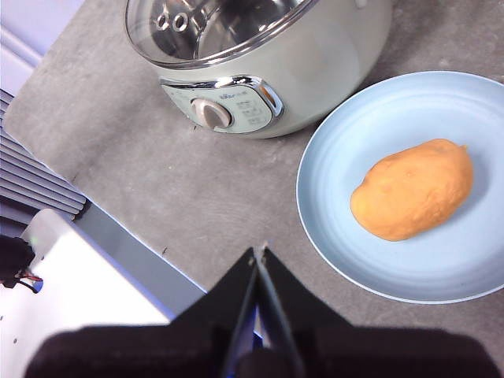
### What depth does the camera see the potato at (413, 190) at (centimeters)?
25.2 centimeters

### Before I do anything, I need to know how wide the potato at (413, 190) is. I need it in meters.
0.061 meters

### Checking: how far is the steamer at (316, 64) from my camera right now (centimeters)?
29.4 centimeters

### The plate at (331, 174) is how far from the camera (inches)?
13.4 inches

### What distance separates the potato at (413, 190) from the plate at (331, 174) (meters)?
0.097 meters

